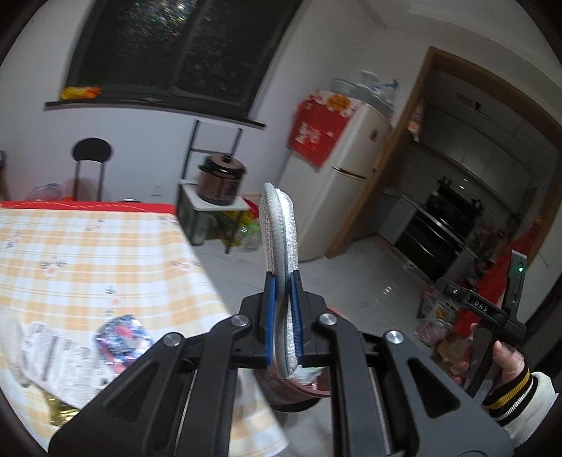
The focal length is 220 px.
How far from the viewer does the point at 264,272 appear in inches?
63.01

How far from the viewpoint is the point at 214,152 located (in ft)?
4.70

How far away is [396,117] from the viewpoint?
1.43 meters

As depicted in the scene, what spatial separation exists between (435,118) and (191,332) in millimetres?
3758

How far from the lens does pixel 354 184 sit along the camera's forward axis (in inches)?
62.66

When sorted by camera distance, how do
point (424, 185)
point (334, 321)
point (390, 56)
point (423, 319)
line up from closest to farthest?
point (334, 321), point (390, 56), point (423, 319), point (424, 185)

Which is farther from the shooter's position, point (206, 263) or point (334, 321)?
point (206, 263)

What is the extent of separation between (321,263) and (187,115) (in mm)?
1658

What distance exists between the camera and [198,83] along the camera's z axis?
1161mm

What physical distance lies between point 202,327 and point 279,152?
5.541 feet

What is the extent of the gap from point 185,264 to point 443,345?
79.63 inches

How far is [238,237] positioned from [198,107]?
100.3cm

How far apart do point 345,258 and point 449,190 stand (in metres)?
2.06

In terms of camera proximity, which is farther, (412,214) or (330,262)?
(412,214)

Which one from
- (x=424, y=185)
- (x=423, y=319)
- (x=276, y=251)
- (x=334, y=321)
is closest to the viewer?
(x=334, y=321)

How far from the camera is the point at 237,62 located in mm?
1212

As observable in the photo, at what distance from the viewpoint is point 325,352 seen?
0.07m

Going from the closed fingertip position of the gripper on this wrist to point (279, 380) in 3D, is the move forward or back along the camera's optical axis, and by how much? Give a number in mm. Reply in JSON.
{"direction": "forward", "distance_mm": 214}

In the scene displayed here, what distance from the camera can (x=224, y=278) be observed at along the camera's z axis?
1.39 m

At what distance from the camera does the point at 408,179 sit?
307.8 centimetres

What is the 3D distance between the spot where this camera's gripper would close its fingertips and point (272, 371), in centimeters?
33.2

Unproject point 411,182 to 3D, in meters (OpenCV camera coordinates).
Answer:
(2.134, -0.709, 3.046)

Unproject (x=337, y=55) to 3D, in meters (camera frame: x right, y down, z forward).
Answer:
(0.487, -1.460, 1.391)

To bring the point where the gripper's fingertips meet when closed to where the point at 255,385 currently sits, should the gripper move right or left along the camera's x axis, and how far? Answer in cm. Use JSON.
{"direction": "left", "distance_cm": 3.8}

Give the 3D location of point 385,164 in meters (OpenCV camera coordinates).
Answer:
(0.866, -0.507, 1.599)

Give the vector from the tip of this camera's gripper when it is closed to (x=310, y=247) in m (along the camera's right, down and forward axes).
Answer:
(0.247, 0.147, 1.666)
